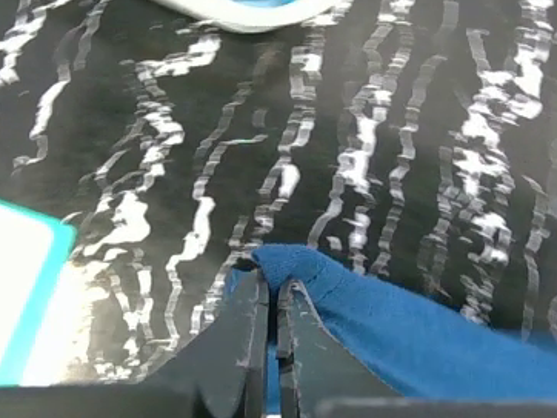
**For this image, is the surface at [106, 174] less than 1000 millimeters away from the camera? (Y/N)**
Y.

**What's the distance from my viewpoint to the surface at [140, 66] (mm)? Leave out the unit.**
483

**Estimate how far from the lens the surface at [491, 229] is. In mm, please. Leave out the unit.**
516

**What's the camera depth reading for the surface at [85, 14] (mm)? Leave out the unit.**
480

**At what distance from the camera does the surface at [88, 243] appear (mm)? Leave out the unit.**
464

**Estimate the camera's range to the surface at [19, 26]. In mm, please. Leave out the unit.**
471

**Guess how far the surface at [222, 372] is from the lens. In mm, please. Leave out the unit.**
86

